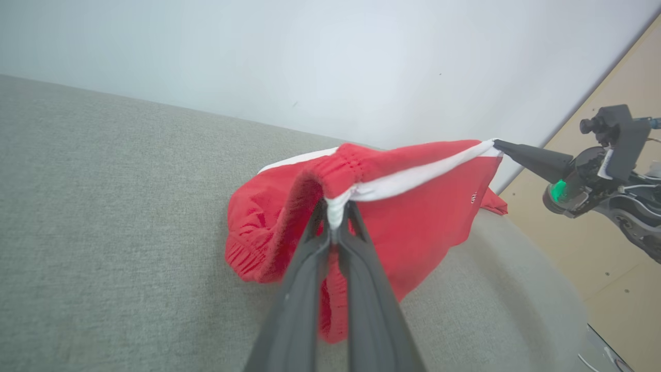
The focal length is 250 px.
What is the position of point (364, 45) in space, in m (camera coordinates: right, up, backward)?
(0.083, 0.365, -0.598)

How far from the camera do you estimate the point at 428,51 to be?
2.202ft

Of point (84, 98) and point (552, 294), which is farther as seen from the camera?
point (552, 294)

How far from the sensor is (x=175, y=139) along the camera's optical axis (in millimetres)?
290

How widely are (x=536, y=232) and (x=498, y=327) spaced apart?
112.7cm

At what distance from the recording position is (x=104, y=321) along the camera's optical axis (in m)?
0.14

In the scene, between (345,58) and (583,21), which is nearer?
(345,58)

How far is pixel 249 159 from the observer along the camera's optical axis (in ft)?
1.04

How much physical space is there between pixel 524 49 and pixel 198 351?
1089 mm

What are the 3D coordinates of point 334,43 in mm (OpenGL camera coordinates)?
(10, 350, -569)

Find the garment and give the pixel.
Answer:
[428,206]

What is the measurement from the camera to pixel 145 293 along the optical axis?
0.16m

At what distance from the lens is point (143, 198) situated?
209 millimetres

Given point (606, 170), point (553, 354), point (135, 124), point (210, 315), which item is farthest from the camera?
point (553, 354)

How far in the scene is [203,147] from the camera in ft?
0.98

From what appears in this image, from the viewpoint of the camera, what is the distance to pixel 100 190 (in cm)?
19.7

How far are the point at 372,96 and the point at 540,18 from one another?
57.7cm

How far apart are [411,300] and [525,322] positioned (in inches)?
8.03
